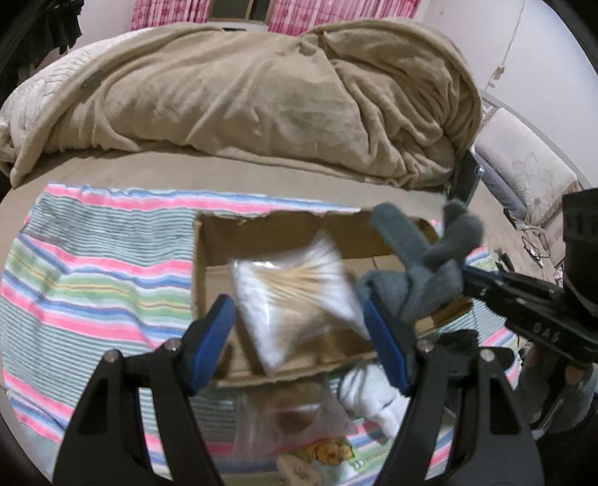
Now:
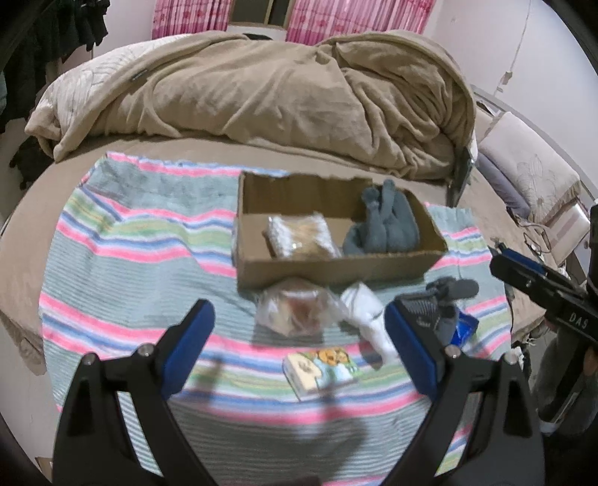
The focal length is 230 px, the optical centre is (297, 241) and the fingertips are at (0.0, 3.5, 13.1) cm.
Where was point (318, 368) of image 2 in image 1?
[318, 471]
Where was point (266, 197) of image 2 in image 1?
[236, 241]
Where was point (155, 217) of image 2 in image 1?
[102, 271]
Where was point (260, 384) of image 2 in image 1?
[251, 483]
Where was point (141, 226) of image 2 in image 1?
[87, 287]
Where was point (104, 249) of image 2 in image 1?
[51, 316]
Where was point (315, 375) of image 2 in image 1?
[314, 482]
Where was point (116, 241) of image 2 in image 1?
[63, 306]
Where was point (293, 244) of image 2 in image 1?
[277, 315]
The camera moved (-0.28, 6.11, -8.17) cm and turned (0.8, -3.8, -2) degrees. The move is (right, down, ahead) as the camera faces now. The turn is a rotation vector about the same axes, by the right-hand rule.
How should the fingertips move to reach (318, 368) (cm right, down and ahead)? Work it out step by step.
Same point in image 1: (318, 471)
Lens distortion: too large to triangulate
Depth ≈ 18.2 cm
Right of the camera ≈ 1.9 cm
Down from the camera ≈ 11.2 cm
From the fingertips = (right, down, depth) - fingertips = (1.9, 11.2, 18.2) - (0.0, 3.5, 13.1) = (1.9, 7.7, 5.1) cm
Between the fingers? no
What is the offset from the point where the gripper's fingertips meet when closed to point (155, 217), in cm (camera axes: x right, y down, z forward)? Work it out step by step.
Same point in image 1: (102, 271)
Lens distortion: too large to triangulate
Depth ≈ 27.1 cm
Right of the camera ≈ -19.5 cm
Down from the camera ≈ -3.4 cm
From the fingertips = (right, down, depth) - fingertips = (-19.5, -3.4, 27.1) - (0.0, 3.5, 13.1) = (-19.5, -6.9, 14.0) cm
Between the fingers? no
